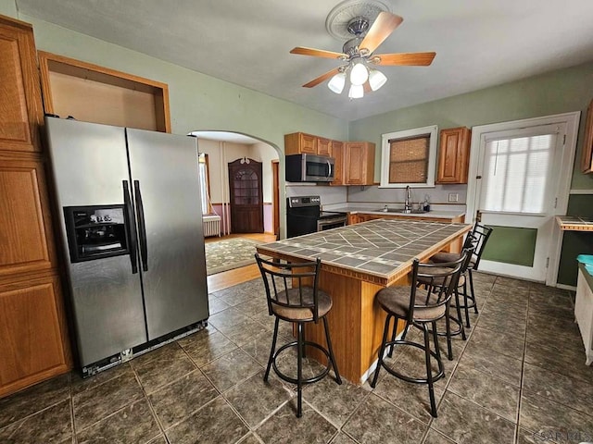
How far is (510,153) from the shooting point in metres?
3.50

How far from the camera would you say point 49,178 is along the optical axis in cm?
166

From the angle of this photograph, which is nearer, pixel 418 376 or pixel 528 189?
pixel 418 376

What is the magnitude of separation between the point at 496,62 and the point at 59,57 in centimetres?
431

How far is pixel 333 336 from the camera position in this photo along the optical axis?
176 centimetres

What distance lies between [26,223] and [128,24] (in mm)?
1777

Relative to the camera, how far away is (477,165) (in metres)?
3.77

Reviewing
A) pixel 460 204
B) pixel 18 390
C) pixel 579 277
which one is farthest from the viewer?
pixel 460 204

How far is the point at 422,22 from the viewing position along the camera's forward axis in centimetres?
208

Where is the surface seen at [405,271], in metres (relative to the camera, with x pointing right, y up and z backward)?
(0.59, -0.27, -1.33)

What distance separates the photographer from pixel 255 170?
24.4ft

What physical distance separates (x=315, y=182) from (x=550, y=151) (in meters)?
3.27

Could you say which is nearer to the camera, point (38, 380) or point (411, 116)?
point (38, 380)

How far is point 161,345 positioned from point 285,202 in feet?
8.72

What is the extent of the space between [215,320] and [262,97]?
309 centimetres

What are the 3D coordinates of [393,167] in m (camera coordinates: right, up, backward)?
(1.87, 1.05, -4.75)

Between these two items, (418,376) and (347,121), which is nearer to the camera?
(418,376)

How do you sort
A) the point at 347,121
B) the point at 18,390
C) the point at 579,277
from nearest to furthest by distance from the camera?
the point at 18,390 → the point at 579,277 → the point at 347,121

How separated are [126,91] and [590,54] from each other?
196 inches

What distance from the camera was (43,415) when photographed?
149cm

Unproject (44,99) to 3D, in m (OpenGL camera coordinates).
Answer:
(-1.93, 0.94, -1.89)

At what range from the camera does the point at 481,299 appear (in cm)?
293

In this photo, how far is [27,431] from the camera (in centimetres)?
139
